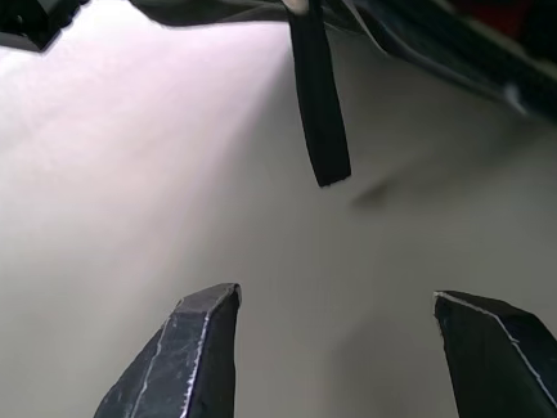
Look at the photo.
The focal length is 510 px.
Prompt: how far is point (185, 340) from point (157, 364) in real life
Response: The vector from point (157, 364) to point (185, 340) has a length of 0.2 in.

Prompt: Estimate depth: point (185, 340).
Response: In camera coordinates, point (185, 340) has a depth of 2.7 in.

Prompt: i need the depth for point (474, 340)
Response: From where the picture was taken, point (474, 340) is about 3.2 in away.

Prompt: Depth estimate for point (225, 149), please.
Response: The distance from the camera to point (225, 149) comes out to 7.3 in.

Prompt: Give me the range from the camera to point (84, 90).
Response: Looking through the camera, point (84, 90) is about 9.1 in away.

